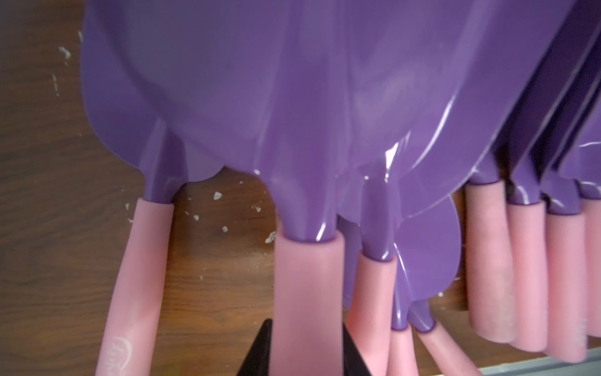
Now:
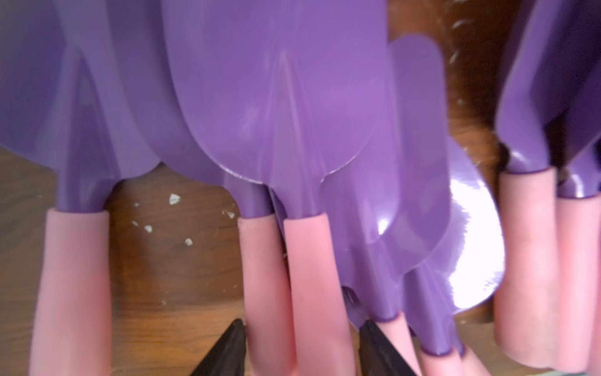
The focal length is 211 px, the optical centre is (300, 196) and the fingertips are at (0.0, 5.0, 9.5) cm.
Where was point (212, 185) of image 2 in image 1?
[245, 187]
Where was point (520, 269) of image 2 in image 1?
[483, 260]
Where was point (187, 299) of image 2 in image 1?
[219, 275]
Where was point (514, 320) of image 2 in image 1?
[480, 302]
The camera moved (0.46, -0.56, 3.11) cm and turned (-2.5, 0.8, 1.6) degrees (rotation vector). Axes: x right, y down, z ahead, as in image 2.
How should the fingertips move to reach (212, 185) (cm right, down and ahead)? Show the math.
Match in image 1: (245, 187)
Lens distortion: small
Corrected for the turn = (245, 187) rotated by (2.5, -0.8, -1.6) degrees = (241, 179)
Shift in x = 241 - 212 = 29 px
Pixels from centre = 241 - 300 = -59 px
Depth = (focal length * move right - pixels from centre * move ahead) / shift = (211 * 0.46 - (-59) * 3.11) / 29 = (97.06 - (-183.49)) / 29 = 280.55 / 29 = 9.7 cm
Right of the camera = (x - centre x) * depth / focal length = (212 - 300) * 9.7 / 211 = -4.0 cm
Down from the camera = (y - centre y) * depth / focal length = (185 - 196) * 9.7 / 211 = -0.5 cm
From the fingertips = (right, down, depth) - fingertips = (-4.0, -0.5, 9.7) - (0.0, 5.0, 9.5) = (-4.0, -5.5, 0.2) cm
Would the fingertips close on that exact spot? no
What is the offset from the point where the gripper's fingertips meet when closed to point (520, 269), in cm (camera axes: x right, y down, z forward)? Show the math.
Match in image 1: (483, 260)
Lens distortion: small
Corrected for the turn = (483, 260) rotated by (2.5, -0.8, -1.6) degrees = (477, 244)
Shift in x = 477 - 520 = -43 px
Pixels from centre = 477 - 300 = 177 px
Depth = (focal length * move right - pixels from centre * move ahead) / shift = (211 * 0.46 - 177 * 3.11) / (-43) = (97.06 - 550.47) / (-43) = -453.41 / (-43) = 10.5 cm
Right of the camera: about 11.0 cm
Down from the camera: about 3.4 cm
From the fingertips = (right, down, depth) - fingertips = (11.0, 3.4, 10.5) - (0.0, 5.0, 9.5) = (11.0, -1.6, 1.0) cm
Would the fingertips close on that exact spot? no
